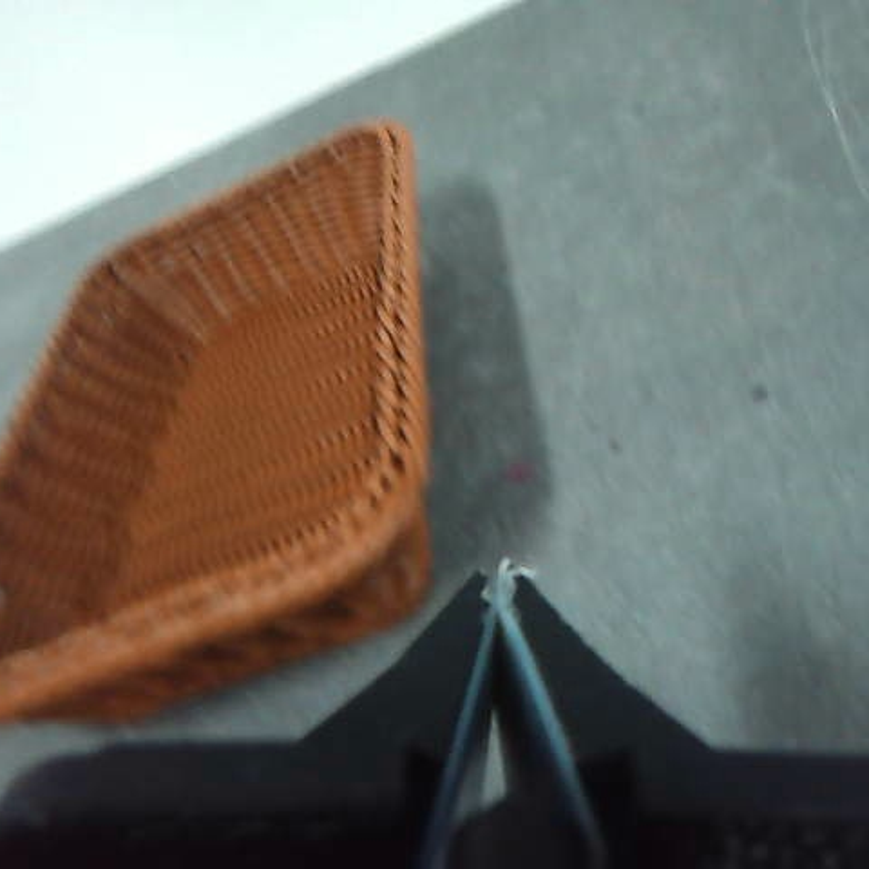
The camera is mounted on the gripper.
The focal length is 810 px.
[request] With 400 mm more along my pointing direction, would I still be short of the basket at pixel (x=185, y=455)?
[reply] no
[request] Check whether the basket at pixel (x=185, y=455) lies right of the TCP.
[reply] no
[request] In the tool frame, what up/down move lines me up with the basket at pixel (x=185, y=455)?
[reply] down 76 mm
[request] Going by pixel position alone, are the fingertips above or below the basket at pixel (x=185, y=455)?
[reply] below
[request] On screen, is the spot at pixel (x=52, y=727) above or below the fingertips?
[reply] below
